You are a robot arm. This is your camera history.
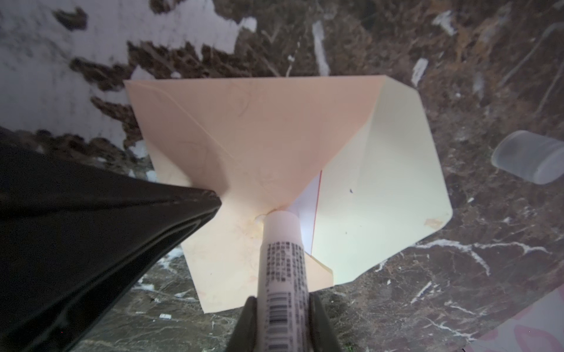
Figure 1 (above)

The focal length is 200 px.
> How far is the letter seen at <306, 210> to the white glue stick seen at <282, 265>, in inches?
1.7 inches
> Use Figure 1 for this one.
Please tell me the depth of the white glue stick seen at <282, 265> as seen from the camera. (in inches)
3.7 inches
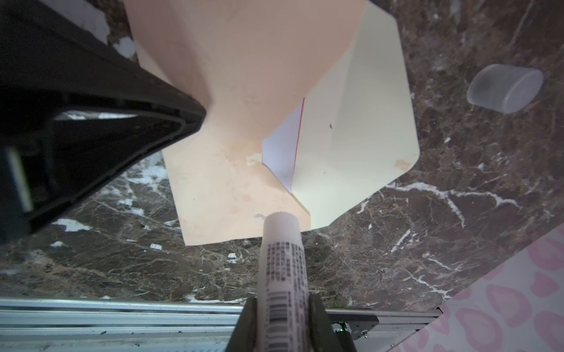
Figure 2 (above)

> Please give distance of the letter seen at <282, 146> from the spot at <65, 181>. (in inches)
4.1 inches
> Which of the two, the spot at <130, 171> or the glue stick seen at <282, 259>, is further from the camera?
The spot at <130, 171>
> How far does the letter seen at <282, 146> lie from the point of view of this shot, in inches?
5.4 inches
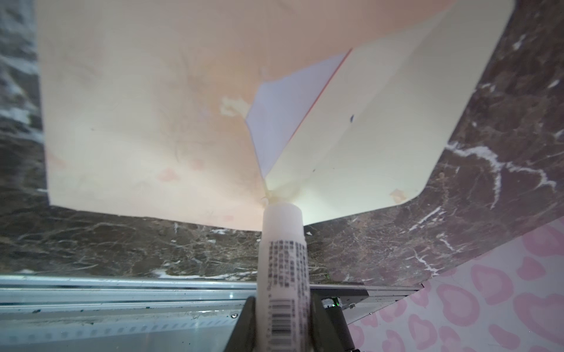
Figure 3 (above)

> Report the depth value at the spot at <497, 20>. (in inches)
3.2 inches
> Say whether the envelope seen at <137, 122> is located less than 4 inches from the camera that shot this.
Yes
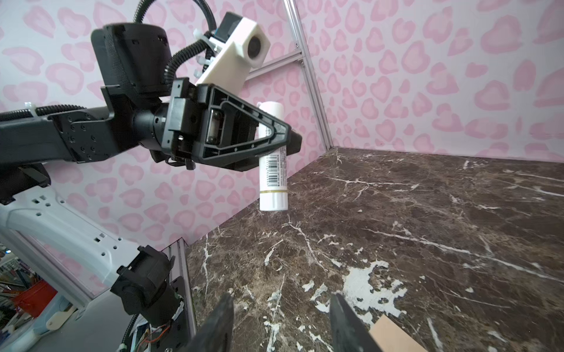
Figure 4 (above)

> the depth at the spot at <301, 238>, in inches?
18.6 inches
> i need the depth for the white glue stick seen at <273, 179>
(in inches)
6.6 inches
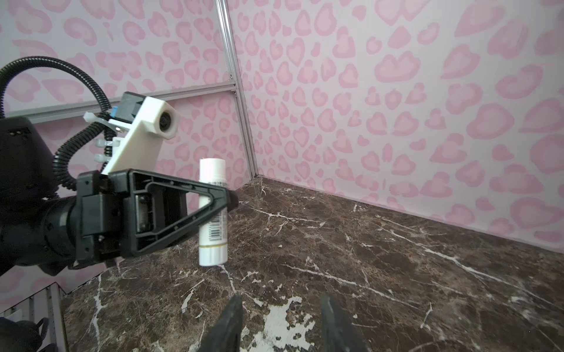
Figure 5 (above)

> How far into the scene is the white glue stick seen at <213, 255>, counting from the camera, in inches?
6.7 inches
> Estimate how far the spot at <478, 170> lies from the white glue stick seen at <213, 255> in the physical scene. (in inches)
24.2 inches
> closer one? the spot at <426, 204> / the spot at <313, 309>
The spot at <313, 309>
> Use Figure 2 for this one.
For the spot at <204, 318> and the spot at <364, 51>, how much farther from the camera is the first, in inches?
4.8 inches
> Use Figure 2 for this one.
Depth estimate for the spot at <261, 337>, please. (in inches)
2.9 inches
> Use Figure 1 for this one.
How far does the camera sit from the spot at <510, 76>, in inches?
4.3 inches
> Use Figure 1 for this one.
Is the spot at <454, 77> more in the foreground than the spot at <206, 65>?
No
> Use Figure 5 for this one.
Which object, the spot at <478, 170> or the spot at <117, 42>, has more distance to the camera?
The spot at <117, 42>
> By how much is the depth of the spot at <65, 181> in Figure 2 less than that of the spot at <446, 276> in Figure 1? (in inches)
5.7 inches
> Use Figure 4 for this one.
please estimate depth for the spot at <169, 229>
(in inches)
27.2 inches
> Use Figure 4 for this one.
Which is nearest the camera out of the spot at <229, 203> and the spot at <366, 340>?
The spot at <366, 340>
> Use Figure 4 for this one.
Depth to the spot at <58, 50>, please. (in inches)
19.8 inches
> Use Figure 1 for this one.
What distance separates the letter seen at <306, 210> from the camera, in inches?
5.1 inches
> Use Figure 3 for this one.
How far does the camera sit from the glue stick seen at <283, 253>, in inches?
3.7 inches
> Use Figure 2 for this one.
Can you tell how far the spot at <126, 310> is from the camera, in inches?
7.8 inches
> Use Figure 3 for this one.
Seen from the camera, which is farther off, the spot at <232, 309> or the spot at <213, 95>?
The spot at <232, 309>
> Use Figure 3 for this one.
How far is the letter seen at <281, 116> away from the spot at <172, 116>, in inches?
1.7 inches
